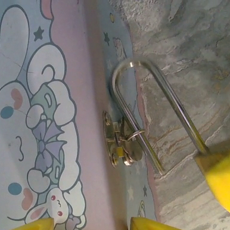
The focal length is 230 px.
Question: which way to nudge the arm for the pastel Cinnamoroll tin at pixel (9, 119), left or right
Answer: left

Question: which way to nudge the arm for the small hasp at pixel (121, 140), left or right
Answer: right

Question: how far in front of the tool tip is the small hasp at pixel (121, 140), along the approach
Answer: 2.0 centimeters

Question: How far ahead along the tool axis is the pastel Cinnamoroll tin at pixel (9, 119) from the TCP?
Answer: 3.3 centimeters

